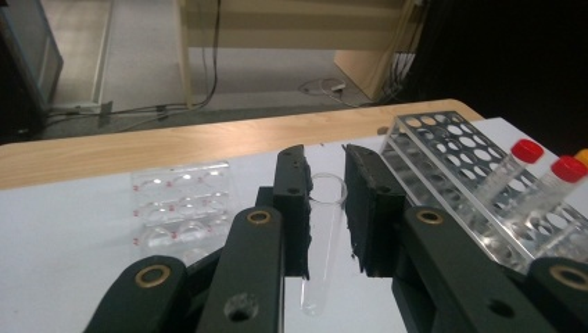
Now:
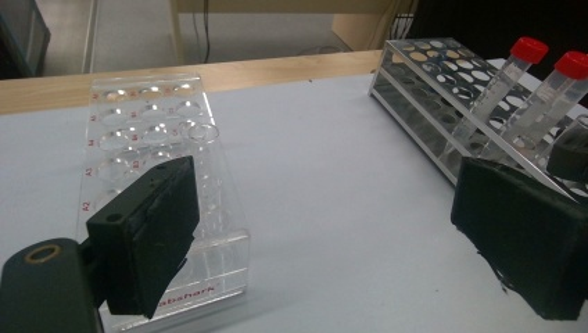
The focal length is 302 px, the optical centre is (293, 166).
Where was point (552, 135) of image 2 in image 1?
[549, 222]
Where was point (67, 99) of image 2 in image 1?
[95, 161]
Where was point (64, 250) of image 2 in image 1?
on the gripper
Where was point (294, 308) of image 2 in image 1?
out of view
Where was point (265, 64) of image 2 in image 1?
[278, 123]
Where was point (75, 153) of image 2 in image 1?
[107, 225]
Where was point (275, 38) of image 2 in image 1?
[279, 69]
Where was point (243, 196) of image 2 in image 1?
hidden
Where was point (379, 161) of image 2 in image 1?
hidden
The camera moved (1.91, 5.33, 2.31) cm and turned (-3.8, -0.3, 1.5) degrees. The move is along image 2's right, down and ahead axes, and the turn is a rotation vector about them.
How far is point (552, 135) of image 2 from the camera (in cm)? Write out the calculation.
Match in image 1: (549, 222)
Lens distortion: small
Without the rotation = (549, 222) rotated by (3.8, 0.3, -1.5) degrees = (550, 195)
Disparity in y = 195 - 135 = 60 px
Pixels from centre = 195 - 166 = 29 px
Depth = (focal length × move down - pixels from centre × move ahead) / disparity = (302 × 5.33 - 29 × 2.31) / 60 = (1609.66 - 66.99) / 60 = 1542.67 / 60 = 25.7 cm
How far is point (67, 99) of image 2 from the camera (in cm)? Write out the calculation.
Match in image 1: (95, 161)
Lens distortion: small
Without the rotation = (95, 161) rotated by (3.8, 0.3, -1.5) degrees = (96, 146)
Disparity in y = 146 - 99 = 47 px
Pixels from centre = 146 - 166 = -20 px
Depth = (focal length × move down - pixels from centre × move ahead) / disparity = (302 × 5.33 - (-20) × 2.31) / 47 = (1609.66 - (-46.2)) / 47 = 1655.86 / 47 = 35.2 cm
